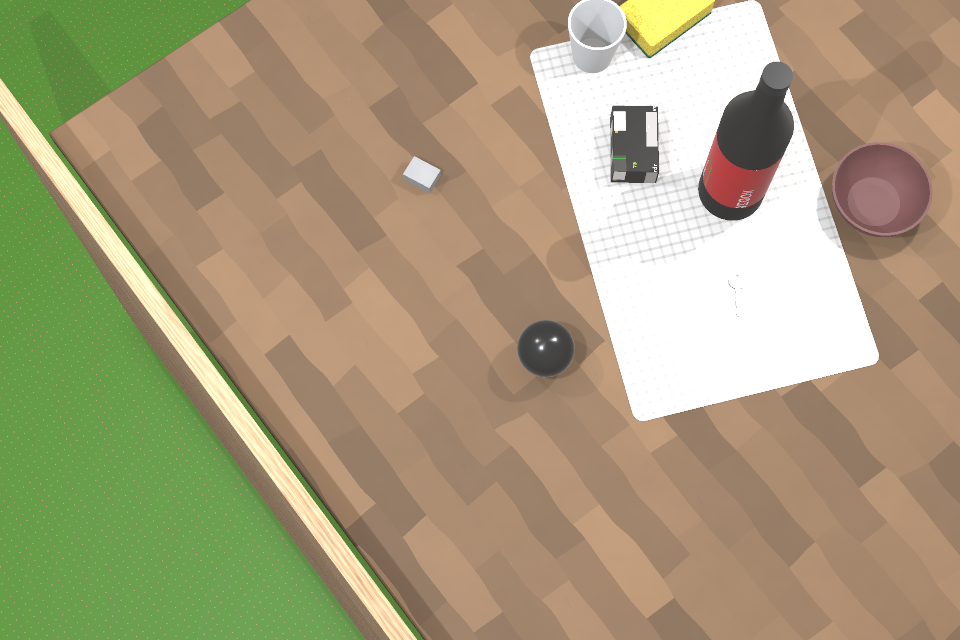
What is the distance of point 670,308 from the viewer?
1865 mm

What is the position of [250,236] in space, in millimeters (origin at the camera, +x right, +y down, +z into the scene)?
(-262, -95, 1888)

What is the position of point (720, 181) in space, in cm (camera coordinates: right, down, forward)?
(26.4, -15.2, 181.2)

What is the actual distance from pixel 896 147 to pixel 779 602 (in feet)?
1.747

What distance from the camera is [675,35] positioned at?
1950 millimetres

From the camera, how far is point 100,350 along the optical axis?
257.3 cm

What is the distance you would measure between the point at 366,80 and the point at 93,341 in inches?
33.33

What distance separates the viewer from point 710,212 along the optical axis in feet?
6.228

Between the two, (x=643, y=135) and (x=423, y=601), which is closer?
(x=423, y=601)

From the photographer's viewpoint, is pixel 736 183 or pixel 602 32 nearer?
pixel 736 183

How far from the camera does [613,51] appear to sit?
1898mm

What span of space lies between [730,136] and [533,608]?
541 mm

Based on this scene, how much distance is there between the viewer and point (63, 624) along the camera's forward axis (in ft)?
8.028

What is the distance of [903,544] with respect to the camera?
178.7cm

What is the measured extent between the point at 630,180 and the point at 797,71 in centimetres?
24.8

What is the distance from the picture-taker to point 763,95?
1.641 metres

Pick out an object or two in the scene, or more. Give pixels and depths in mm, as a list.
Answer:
- bottle (748, 147): 1712 mm
- bowl (881, 189): 1906 mm
